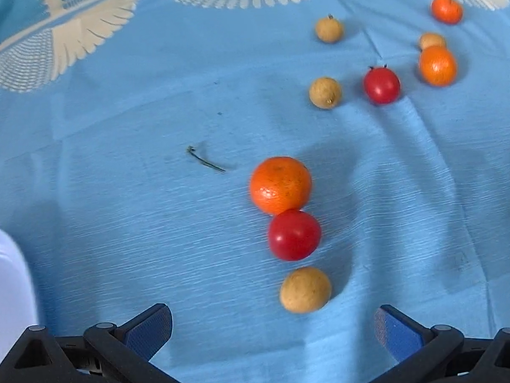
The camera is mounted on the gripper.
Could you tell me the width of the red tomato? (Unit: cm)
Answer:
3.0 cm
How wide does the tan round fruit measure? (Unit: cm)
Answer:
2.8 cm
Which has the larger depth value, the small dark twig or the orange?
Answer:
The small dark twig
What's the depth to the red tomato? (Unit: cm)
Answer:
17.1 cm
